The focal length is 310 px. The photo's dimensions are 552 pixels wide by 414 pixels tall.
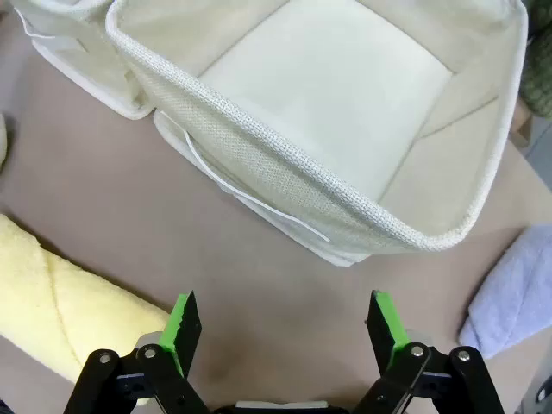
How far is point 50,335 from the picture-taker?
0.501 ft

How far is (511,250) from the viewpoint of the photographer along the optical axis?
0.873ft

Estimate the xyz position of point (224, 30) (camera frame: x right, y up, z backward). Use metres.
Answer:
(-0.049, 0.160, -0.240)

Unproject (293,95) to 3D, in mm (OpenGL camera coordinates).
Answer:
(12, 108, -273)

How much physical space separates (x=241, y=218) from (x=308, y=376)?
0.474 feet

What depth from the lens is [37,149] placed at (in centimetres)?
23.6

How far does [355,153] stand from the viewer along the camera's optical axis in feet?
0.890

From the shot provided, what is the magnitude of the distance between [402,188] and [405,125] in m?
0.087

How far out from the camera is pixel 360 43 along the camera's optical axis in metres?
0.295

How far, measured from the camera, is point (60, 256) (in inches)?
8.89

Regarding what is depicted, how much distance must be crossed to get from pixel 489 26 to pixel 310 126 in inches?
8.55

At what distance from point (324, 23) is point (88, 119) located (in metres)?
0.260

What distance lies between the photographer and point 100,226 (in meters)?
0.236

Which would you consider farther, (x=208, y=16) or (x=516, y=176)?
(x=516, y=176)

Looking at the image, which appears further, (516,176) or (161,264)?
(516,176)

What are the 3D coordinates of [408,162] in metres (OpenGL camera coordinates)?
(0.114, 0.046, -0.262)

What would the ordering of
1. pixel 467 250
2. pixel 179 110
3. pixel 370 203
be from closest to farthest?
pixel 370 203 → pixel 179 110 → pixel 467 250

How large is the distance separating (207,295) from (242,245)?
0.050m

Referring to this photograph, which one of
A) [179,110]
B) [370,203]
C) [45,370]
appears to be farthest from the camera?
[45,370]

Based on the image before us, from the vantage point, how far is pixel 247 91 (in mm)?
267

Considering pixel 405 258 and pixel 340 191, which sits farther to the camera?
pixel 405 258

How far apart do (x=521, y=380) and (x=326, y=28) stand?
47.9 cm

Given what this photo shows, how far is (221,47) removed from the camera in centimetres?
25.6
